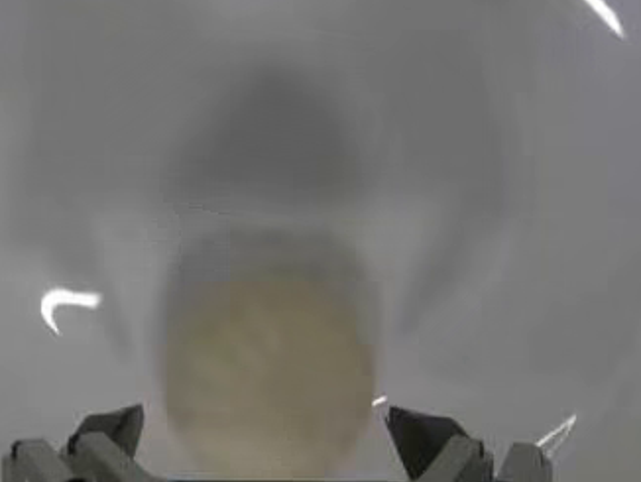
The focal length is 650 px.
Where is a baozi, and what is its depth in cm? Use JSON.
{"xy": [264, 374], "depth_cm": 26.4}
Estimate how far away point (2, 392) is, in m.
0.256
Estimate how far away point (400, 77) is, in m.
0.250
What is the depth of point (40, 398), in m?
0.258
